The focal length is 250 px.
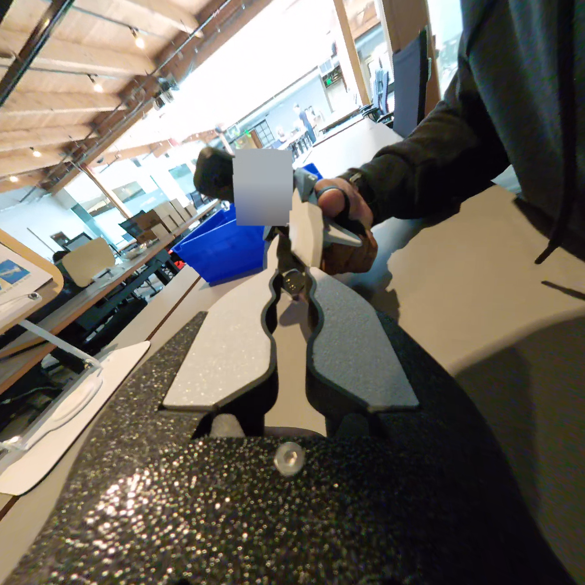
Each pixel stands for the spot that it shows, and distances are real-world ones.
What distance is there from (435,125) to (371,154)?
64.0 centimetres

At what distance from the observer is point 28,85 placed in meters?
3.90

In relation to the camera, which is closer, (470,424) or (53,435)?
(470,424)

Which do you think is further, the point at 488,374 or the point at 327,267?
the point at 327,267

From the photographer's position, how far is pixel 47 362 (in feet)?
11.51

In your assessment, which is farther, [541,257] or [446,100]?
[446,100]

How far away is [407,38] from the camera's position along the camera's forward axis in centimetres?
119.9

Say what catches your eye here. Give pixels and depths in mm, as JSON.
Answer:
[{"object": "bolt", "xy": [293, 280], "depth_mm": 142}, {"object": "table", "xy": [474, 300], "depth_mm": 198}]

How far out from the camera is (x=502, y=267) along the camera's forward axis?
21.0 centimetres

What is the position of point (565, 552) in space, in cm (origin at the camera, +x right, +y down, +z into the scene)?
(10.5, 10.0, 9.4)

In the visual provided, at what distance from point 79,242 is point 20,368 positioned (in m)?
1.46

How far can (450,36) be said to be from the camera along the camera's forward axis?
137.17 inches

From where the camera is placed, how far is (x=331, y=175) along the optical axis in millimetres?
871

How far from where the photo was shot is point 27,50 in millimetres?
2843

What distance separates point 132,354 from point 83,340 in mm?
1954

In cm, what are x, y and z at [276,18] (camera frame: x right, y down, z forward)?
(-31.2, -535.8, 479.3)

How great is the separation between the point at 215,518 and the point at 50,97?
22.620ft

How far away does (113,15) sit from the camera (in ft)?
11.74
